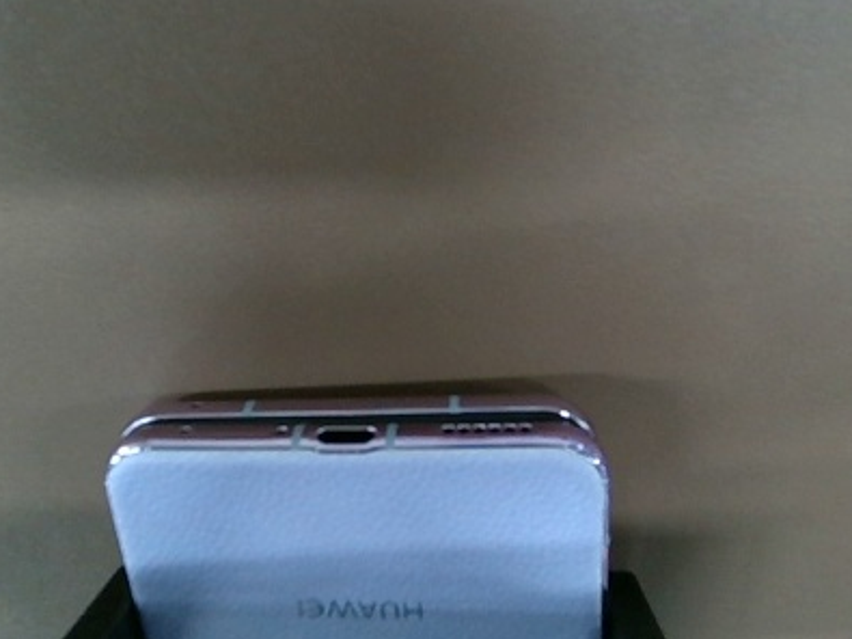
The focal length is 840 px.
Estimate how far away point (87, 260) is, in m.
0.123
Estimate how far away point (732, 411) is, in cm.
13.2
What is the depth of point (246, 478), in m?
0.121
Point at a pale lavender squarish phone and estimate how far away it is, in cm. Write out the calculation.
Pixel: (367, 575)
Endpoints: (134, 592), (602, 592)
Apparent size = 602 - 134 = 468 px
Physical size ~ 7.2 cm
Depth = focal length * physical size / apparent size = 840 * 7.2 / 468 = 12.9 cm
